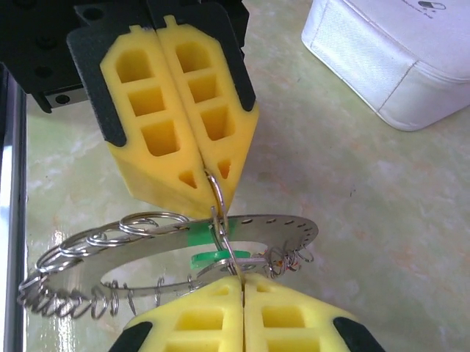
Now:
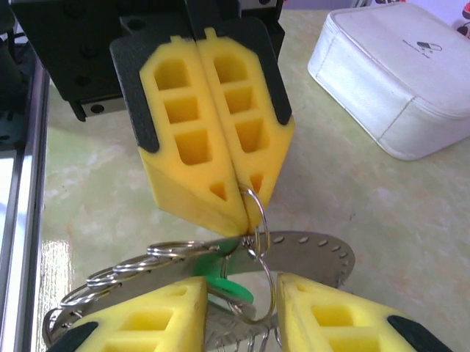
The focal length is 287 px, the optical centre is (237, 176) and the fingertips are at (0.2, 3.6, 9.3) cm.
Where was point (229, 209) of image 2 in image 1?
[199, 196]
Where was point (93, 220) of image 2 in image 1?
[80, 210]
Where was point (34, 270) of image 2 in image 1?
[22, 265]
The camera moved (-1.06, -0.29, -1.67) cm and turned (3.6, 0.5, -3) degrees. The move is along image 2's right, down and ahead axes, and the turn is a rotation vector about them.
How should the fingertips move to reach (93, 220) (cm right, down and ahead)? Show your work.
Same point in image 1: (80, 210)
Lens distortion: small
With the camera's turn undone = (80, 210) rotated by (-3.6, -0.5, 3) degrees = (73, 220)
Shift in x = 73 - 93 = -20 px
Pixels from centre = 73 - 237 = -164 px
Depth = (focal length × move right - pixels from centre × move ahead) / shift = (287 × (-1.06) - (-164) × (-1.67)) / (-20) = (-304.22 - 273.88) / (-20) = -578.1 / (-20) = 28.9 cm
Right of the camera = (x - centre x) × depth / focal length = (93 - 237) × 28.9 / 287 = -14.5 cm
Down from the camera = (y - centre y) × depth / focal length = (220 - 176) × 28.9 / 287 = 4.4 cm
From the fingertips = (right, down, depth) - fingertips = (-14.5, 4.4, 28.9) - (0.2, 3.6, 9.3) = (-14.7, 0.8, 19.6) cm
Is that point where the fingertips would close? no
